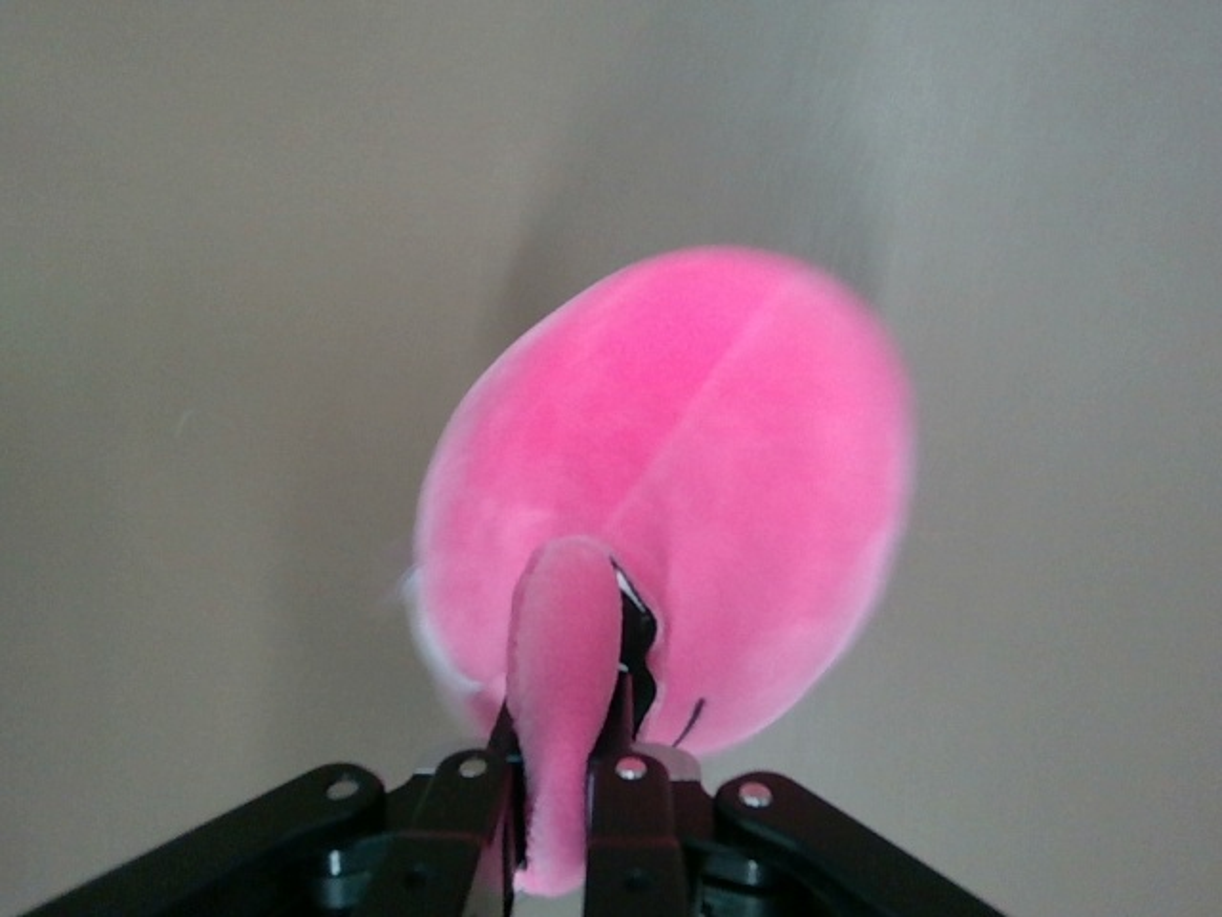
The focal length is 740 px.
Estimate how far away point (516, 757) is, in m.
0.127
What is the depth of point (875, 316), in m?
0.311
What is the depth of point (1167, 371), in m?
0.294
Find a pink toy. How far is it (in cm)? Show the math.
Location: (694, 428)
Opposite edges: (496, 361), (786, 709)
Apparent size = sqrt((786 - 496)^2 + (709 - 361)^2) = 453 px
Physical size ≈ 11.2 cm
Depth = focal length * physical size / apparent size = 740 * 11.2 / 453 = 18.3 cm
